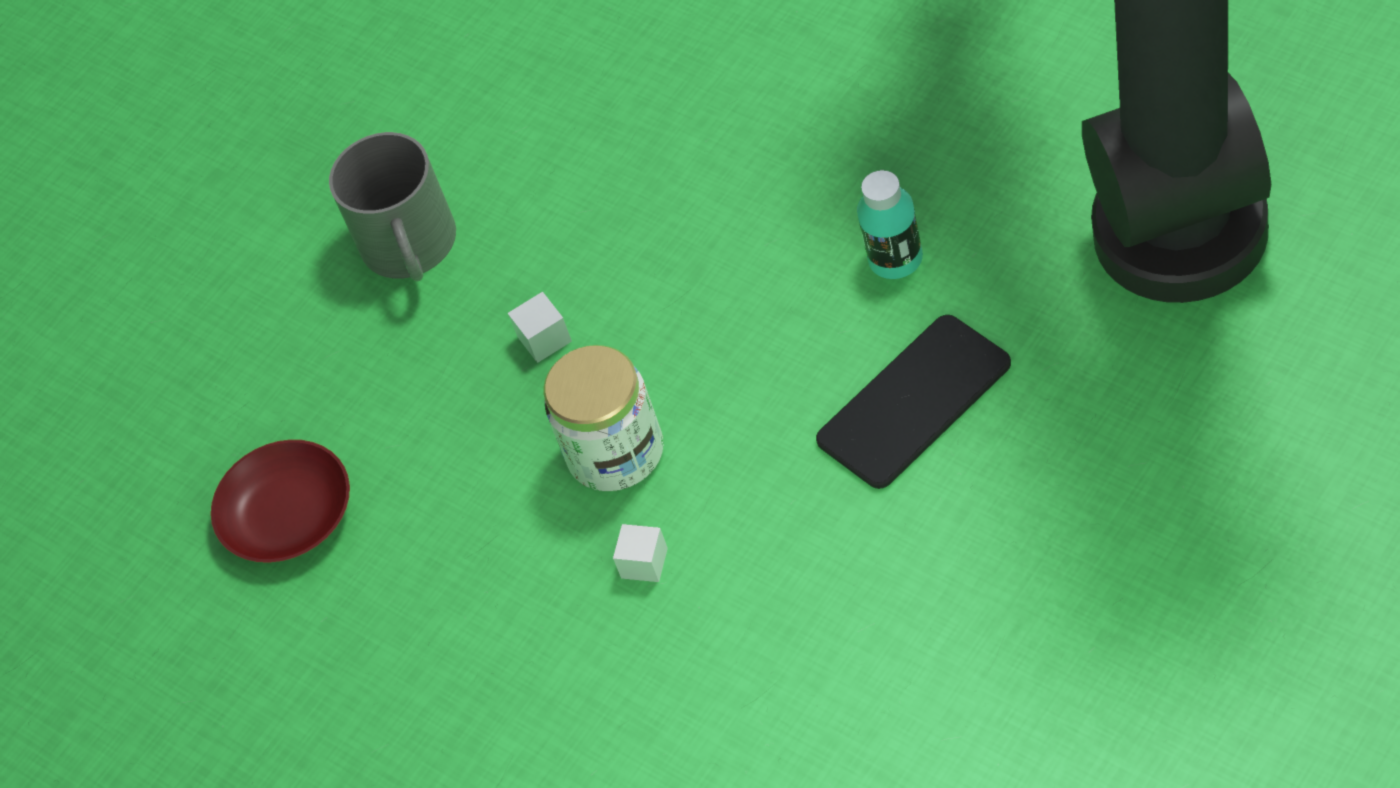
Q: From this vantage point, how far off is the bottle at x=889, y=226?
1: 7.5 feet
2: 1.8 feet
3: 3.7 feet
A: 1: 7.5 feet
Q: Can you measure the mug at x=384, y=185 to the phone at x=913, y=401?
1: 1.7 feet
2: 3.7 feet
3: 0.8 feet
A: 1: 1.7 feet
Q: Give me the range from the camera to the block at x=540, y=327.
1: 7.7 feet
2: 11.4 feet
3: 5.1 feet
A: 1: 7.7 feet
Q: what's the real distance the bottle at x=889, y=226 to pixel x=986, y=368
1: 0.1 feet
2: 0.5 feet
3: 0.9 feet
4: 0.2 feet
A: 2: 0.5 feet
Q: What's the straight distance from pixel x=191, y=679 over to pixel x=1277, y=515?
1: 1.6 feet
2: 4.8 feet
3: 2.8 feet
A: 3: 2.8 feet
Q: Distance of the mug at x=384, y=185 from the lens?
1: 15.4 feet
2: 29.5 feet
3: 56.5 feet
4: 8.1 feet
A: 4: 8.1 feet
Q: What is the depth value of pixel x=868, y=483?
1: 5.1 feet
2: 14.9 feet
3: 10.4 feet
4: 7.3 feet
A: 4: 7.3 feet
